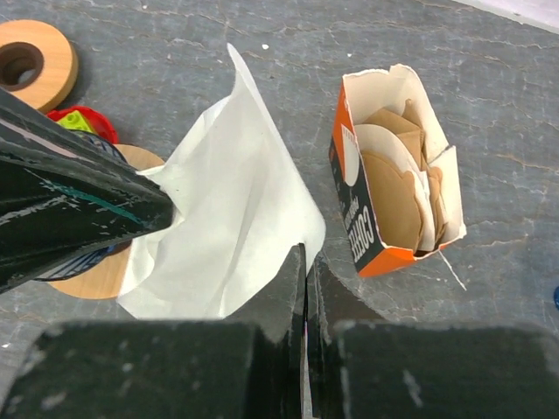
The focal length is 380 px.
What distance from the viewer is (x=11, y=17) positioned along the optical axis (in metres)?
0.47

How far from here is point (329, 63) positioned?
43.0 centimetres

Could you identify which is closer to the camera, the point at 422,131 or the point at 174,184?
the point at 174,184

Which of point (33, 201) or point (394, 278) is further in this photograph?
point (394, 278)

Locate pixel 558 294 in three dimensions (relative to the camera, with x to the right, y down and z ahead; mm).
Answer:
(267, 81, 338)

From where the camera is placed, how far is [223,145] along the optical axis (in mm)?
145

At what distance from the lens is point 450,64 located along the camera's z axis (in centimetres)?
42.0

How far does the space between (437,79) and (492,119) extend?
0.247 ft

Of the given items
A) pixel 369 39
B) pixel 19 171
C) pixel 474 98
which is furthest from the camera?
pixel 369 39

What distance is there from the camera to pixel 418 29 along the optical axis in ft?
1.43

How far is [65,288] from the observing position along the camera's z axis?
281 millimetres

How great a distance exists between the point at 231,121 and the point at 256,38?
34.5 cm

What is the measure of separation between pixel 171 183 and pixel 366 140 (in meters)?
0.22

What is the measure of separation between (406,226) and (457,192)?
0.04m

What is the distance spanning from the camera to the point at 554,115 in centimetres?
39.4

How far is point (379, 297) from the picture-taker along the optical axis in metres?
0.35

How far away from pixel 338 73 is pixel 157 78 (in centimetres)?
20.6

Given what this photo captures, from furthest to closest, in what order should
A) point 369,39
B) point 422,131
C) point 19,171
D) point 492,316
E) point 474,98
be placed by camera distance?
1. point 369,39
2. point 474,98
3. point 492,316
4. point 422,131
5. point 19,171

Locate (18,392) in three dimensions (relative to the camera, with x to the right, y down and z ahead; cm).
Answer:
(-2.1, 1.5, 3.2)

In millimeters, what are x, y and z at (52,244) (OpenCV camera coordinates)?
(-65, 10, 115)

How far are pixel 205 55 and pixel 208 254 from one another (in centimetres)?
35.5

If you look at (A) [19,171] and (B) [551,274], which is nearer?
(A) [19,171]

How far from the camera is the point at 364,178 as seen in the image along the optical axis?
0.849 ft
